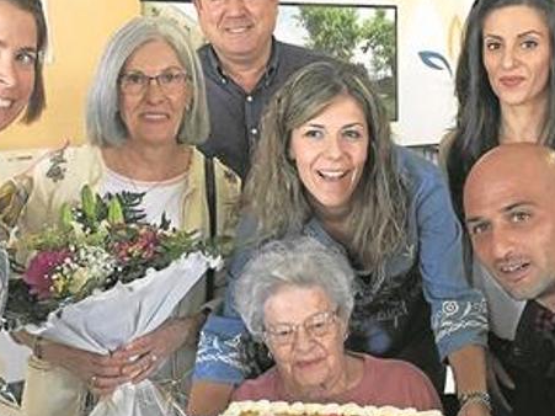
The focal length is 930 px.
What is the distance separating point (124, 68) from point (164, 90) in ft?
0.33

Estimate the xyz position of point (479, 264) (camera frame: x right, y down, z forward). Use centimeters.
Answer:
(48, 13, 217)

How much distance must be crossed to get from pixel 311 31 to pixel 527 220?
2692 millimetres

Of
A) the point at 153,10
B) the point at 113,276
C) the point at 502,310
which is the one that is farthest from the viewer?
the point at 153,10

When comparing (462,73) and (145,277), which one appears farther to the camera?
(462,73)

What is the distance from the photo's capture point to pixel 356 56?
13.6 ft

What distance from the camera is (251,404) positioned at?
5.34 feet

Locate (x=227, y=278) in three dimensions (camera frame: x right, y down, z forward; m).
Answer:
(-0.11, 0.16, 2.03)

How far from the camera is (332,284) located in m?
1.82

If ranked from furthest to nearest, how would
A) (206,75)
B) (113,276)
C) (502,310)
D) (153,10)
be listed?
(153,10), (206,75), (502,310), (113,276)

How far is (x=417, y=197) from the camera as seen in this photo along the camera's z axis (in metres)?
1.98

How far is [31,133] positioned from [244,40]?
175 cm

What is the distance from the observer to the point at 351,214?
1.95 metres

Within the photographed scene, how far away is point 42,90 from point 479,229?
2.93ft

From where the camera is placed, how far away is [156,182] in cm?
215

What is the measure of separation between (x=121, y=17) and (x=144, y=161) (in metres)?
2.17

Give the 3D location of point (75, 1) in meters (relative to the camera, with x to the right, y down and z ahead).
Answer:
(-0.86, -0.88, 4.08)

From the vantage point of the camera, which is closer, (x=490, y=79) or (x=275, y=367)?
(x=275, y=367)

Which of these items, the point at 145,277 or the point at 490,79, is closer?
the point at 145,277

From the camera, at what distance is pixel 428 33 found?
171 inches

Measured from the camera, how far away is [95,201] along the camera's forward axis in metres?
1.91

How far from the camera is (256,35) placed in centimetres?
262

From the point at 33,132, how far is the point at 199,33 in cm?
134
